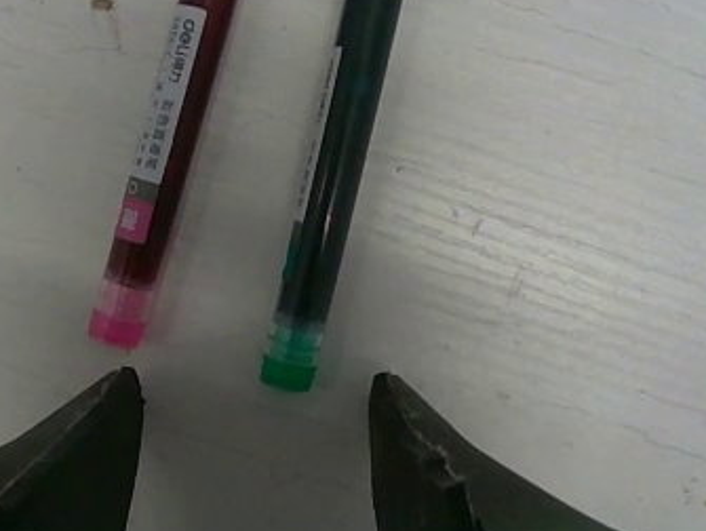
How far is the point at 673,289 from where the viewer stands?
152mm

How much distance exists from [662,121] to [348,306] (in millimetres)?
64

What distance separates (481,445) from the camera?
5.98 inches

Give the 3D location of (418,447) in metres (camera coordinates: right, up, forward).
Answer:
(0.008, -0.024, 0.107)

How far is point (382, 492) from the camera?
0.128m

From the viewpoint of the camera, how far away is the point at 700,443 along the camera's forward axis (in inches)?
6.07

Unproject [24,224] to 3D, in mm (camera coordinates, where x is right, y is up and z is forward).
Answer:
(-59, 7, 145)

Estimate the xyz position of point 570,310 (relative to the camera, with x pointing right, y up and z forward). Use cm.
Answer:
(3.9, -0.8, 15.1)

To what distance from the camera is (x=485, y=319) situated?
151mm

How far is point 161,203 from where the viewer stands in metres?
0.138

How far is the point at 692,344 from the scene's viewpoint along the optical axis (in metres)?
0.153

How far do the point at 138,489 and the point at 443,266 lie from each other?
6.9 centimetres

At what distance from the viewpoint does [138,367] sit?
0.148 metres

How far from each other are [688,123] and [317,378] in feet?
0.261

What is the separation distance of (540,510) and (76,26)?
11.1 centimetres

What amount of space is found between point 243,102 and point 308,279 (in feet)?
0.110

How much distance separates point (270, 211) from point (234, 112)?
1.8 centimetres

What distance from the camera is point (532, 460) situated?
0.153 m
